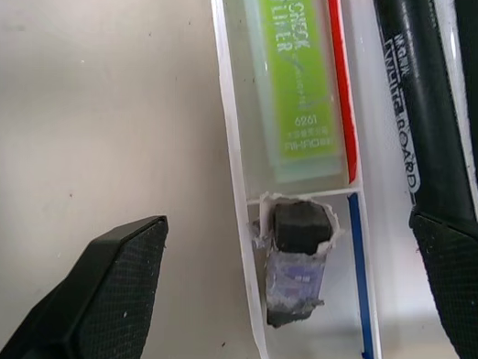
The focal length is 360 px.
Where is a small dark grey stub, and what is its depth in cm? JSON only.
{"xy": [295, 248], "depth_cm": 10.2}
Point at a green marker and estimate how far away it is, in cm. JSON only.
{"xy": [293, 64], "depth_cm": 11.1}
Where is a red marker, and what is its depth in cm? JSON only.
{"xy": [427, 111], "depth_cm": 11.4}
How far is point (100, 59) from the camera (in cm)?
12.6
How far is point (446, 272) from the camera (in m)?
0.08
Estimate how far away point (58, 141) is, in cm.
12.6
